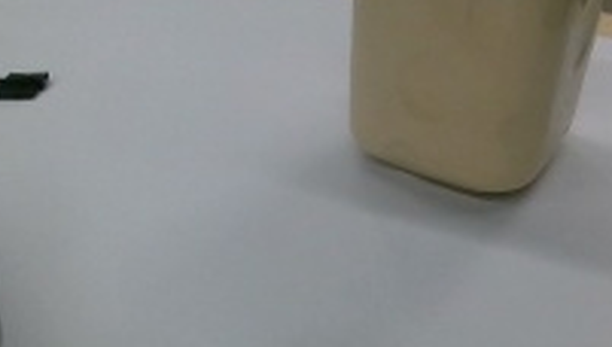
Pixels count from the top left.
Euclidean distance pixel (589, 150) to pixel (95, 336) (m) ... 0.224
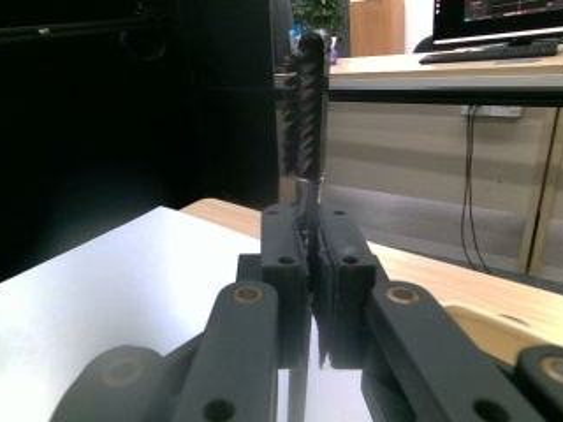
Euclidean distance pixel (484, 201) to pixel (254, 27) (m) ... 1.016
